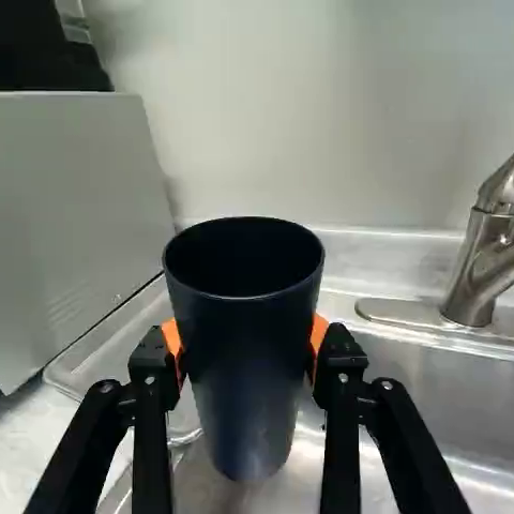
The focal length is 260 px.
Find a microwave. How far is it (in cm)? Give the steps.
Pixel: (20, 213)
Endpoints: (33, 92), (33, 374)
Size in pixels = 374 - 92 = 282 px
True size ~ 32.1 cm
Distance from the camera = focal length * true size / size in pixels = 260 * 32.1 / 282 = 29.6 cm
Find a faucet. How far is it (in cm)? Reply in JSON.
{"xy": [480, 263], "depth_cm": 28.1}
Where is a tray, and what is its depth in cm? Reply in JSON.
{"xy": [122, 348], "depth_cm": 37.2}
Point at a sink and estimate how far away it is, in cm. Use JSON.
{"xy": [448, 406], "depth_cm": 34.1}
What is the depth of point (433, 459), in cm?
8.7
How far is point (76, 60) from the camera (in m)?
0.346
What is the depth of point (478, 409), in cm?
32.6
